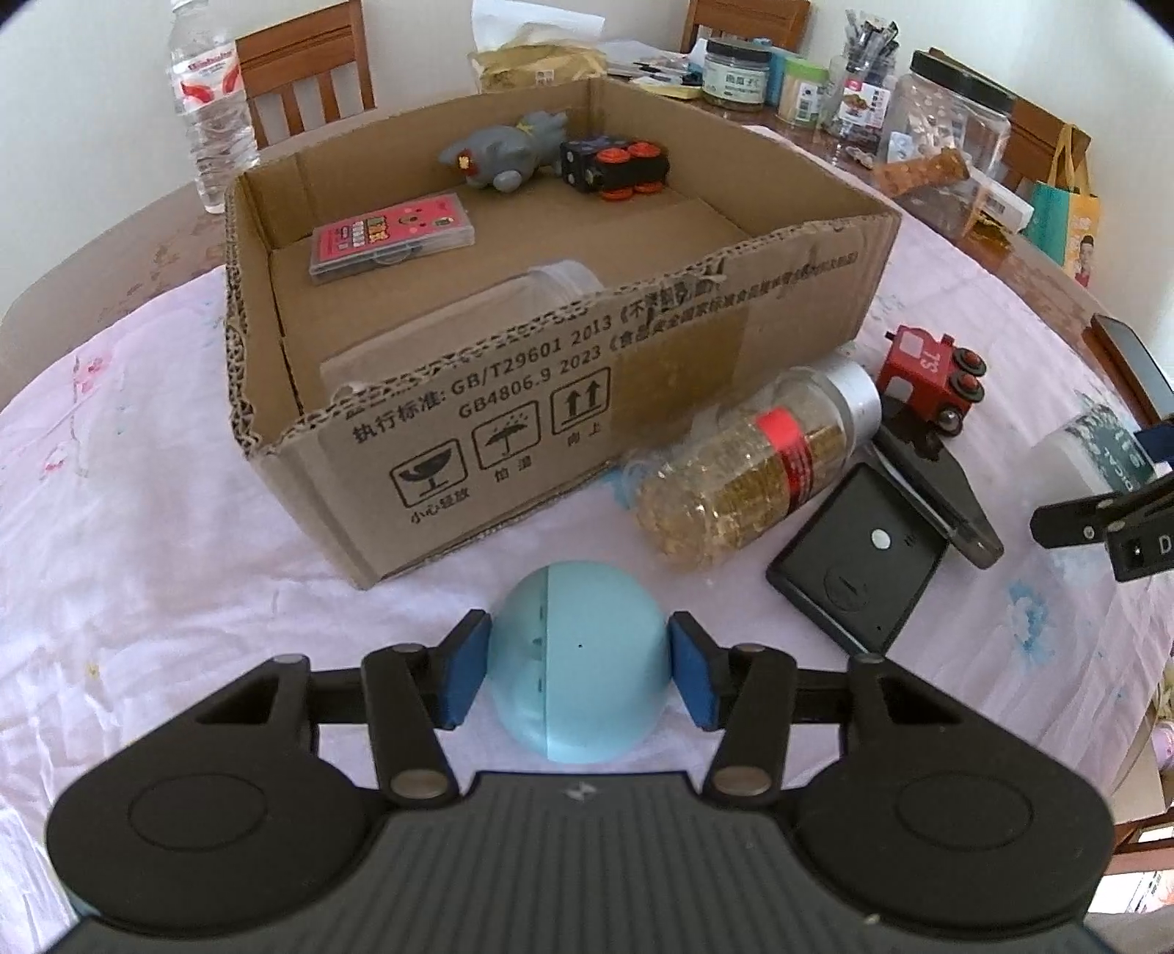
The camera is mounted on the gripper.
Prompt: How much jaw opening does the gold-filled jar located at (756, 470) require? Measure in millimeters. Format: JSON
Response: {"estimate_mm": 39}

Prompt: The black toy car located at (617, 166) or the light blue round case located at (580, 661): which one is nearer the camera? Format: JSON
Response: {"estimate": "light blue round case"}

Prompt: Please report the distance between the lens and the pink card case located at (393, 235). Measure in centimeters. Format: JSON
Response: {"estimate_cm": 24.8}

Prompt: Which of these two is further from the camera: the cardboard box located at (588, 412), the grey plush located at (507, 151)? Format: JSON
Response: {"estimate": "grey plush"}

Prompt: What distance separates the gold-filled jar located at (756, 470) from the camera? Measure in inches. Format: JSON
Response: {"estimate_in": 5.9}

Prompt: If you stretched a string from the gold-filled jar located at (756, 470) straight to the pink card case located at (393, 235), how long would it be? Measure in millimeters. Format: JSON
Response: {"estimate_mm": 217}

